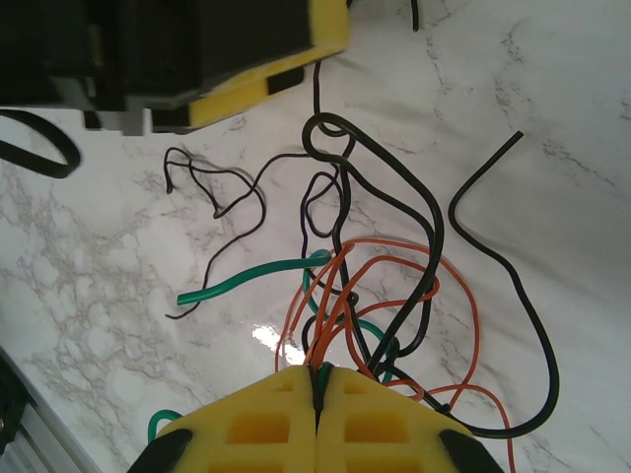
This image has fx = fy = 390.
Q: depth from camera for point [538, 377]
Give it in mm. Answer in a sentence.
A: In this image, the depth of point [538, 377] is roughly 160 millimetres.
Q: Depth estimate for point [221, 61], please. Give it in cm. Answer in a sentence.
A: The estimated depth of point [221, 61] from the camera is 10.9 centimetres.
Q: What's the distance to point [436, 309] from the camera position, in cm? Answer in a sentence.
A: Point [436, 309] has a depth from the camera of 18.0 centimetres.
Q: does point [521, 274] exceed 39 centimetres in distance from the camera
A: No.
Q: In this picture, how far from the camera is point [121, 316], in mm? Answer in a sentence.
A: The distance between the lens and point [121, 316] is 283 millimetres.
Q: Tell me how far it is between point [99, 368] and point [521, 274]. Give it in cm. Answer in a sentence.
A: distance from point [99, 368] to point [521, 274] is roughly 29.5 centimetres
